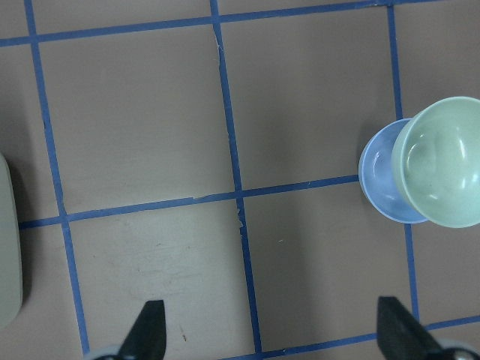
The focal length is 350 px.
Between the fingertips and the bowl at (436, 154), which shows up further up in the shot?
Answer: the bowl at (436, 154)
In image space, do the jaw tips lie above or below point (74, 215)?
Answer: below
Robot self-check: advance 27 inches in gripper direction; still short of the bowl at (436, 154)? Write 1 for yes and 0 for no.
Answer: 0
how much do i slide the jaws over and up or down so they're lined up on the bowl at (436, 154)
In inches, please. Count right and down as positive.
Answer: [+9.8, -2.4]
